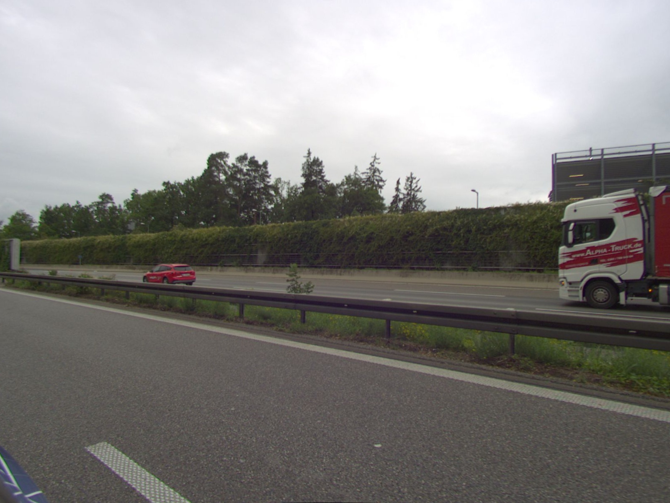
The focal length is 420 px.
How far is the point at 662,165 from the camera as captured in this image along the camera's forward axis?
155ft

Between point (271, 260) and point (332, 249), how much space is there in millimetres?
8163

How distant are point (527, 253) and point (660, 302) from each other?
11830 mm

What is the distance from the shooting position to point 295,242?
125 feet

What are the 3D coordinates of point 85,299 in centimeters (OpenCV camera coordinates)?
(-917, 169, 1526)

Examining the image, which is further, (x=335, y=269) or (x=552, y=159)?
(x=552, y=159)

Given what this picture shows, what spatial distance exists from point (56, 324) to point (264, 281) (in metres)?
27.4

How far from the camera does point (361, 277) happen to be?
30791mm

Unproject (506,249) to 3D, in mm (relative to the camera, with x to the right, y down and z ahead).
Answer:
(10689, -134, 26200)

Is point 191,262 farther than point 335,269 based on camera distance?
Yes

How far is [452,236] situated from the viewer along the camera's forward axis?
28081 mm

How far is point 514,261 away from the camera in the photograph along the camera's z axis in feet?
84.4

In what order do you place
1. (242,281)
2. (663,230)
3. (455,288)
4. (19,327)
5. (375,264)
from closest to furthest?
(19,327) < (663,230) < (455,288) < (375,264) < (242,281)

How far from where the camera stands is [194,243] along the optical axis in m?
48.2

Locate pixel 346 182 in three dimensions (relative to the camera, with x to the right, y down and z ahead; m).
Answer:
(2.14, -12.17, 76.08)

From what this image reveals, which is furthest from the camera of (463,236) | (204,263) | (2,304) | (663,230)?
(204,263)

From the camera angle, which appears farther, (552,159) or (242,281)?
(552,159)

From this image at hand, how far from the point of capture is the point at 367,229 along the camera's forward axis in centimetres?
3286

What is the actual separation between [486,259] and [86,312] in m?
22.5

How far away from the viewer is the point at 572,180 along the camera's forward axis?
54471 mm

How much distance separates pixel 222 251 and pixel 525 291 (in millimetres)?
31882

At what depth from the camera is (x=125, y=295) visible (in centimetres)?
1413

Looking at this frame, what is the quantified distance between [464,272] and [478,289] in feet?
11.8
